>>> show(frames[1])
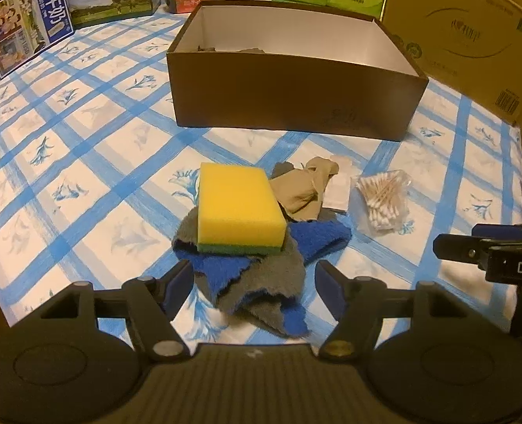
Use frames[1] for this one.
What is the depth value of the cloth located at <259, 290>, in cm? 21.2 cm
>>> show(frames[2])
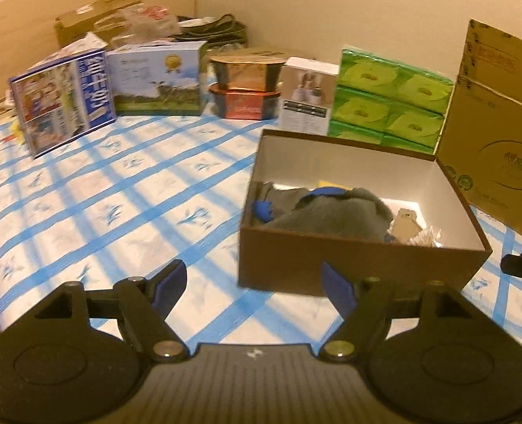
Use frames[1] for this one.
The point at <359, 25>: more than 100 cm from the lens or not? no
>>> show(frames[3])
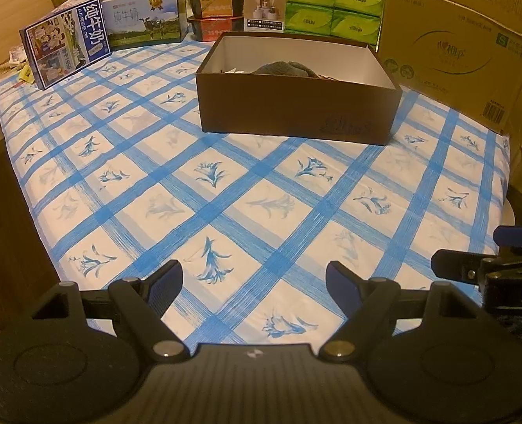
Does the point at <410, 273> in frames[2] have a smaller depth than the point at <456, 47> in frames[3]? yes
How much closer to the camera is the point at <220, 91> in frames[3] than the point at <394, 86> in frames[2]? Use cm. 10.6 cm
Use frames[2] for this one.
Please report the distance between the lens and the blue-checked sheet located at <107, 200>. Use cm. 49.4 cm
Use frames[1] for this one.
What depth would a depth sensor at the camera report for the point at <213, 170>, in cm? 28.9 cm
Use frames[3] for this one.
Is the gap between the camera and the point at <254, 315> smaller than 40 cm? yes
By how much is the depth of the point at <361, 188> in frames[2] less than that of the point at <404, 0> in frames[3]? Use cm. 7.1 cm
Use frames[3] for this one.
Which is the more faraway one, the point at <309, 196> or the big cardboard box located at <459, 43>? the big cardboard box located at <459, 43>
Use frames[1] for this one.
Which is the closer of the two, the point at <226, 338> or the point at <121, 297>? the point at <121, 297>
